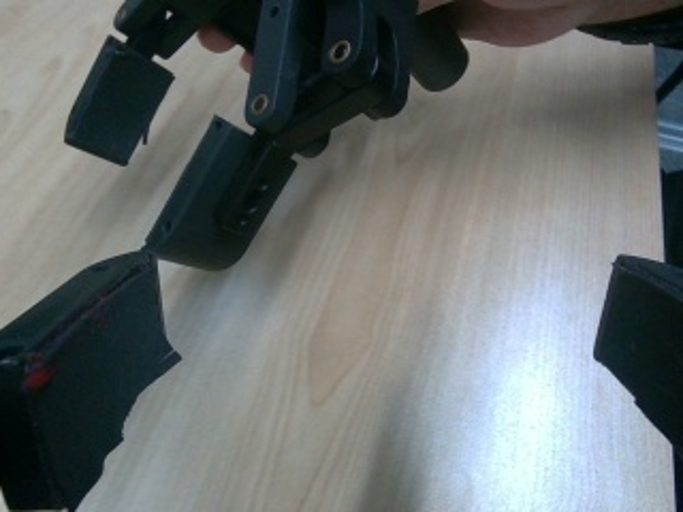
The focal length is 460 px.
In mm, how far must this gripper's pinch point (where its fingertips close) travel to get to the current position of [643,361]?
56

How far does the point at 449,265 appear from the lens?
20.5 cm

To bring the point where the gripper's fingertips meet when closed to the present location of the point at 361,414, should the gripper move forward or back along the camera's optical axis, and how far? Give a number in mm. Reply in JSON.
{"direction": "forward", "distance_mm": 57}

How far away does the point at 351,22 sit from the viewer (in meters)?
0.100

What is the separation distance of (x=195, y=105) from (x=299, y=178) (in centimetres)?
8.2

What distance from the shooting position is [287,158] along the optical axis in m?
0.118

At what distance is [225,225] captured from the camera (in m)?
0.116

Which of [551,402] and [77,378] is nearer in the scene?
[77,378]

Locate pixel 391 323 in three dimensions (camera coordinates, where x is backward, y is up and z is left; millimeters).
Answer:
(-191, -28, -20)

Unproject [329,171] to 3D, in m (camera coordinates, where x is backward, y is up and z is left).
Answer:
(-0.234, 0.043, 0.006)

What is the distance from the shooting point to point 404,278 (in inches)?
7.94

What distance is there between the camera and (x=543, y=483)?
0.521 feet

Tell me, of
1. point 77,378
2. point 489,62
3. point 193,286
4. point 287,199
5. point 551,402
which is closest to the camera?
point 77,378

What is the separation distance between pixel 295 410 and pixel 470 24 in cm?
16.4

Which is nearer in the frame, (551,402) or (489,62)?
(551,402)

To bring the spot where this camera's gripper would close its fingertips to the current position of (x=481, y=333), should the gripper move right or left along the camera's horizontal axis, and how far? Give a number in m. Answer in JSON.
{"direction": "right", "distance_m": 0.048}

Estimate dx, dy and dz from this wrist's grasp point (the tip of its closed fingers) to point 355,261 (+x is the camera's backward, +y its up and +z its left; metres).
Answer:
(-0.093, 0.005, 0.002)

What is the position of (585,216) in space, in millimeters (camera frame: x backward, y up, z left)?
(-219, 19, -115)

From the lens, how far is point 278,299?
19.6cm

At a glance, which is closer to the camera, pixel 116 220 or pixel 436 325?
pixel 436 325

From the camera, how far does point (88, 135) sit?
165mm

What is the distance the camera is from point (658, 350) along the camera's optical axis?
7.8cm

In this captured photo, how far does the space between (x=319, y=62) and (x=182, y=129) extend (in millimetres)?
162

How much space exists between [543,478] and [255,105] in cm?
15.3

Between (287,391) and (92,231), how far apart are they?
0.121 metres

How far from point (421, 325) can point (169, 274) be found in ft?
0.364

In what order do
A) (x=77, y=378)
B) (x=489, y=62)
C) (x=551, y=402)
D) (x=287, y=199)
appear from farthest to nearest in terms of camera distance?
(x=489, y=62) → (x=287, y=199) → (x=551, y=402) → (x=77, y=378)
